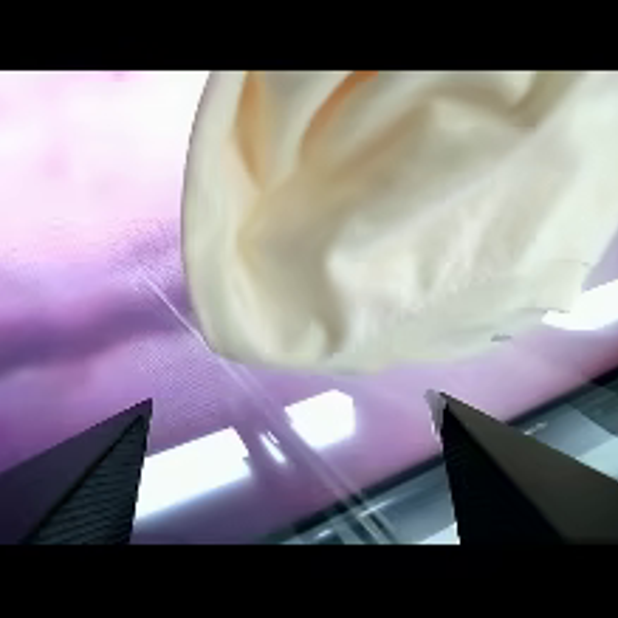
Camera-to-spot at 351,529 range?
35.8 centimeters
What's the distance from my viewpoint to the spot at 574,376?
40.3 centimeters
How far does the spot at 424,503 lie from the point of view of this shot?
38.2 centimeters
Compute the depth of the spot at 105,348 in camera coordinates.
24.4 centimeters
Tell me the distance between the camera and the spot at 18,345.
22.8 centimeters
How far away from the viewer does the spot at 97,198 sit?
22.1 centimeters
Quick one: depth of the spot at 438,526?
39.5 centimeters
